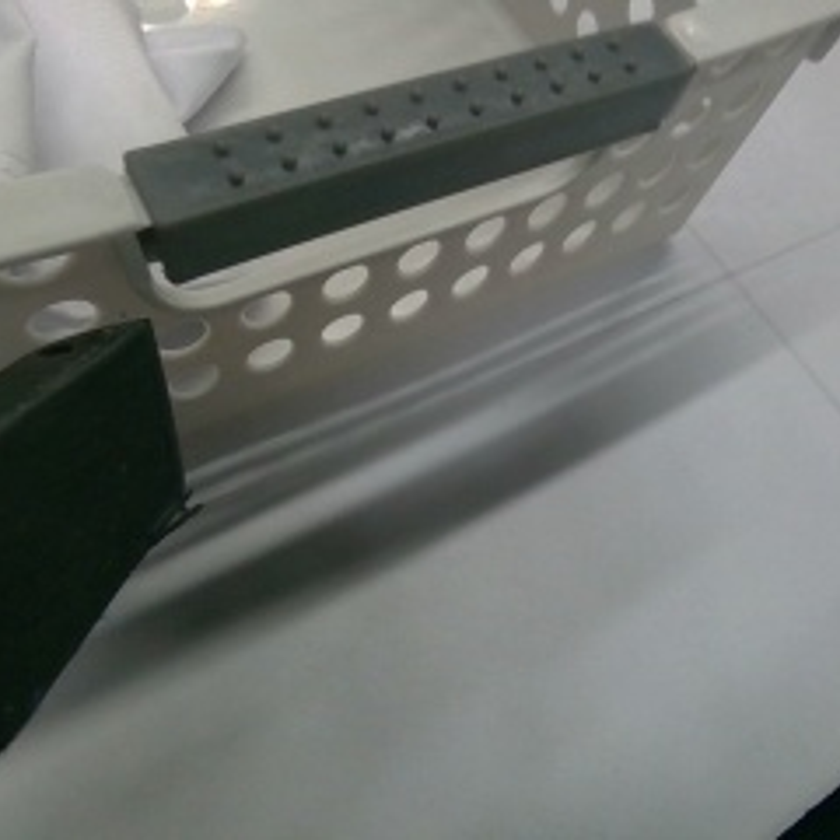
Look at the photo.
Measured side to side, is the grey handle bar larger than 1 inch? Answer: No
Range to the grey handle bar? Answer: Somewhere near 3.5 inches.
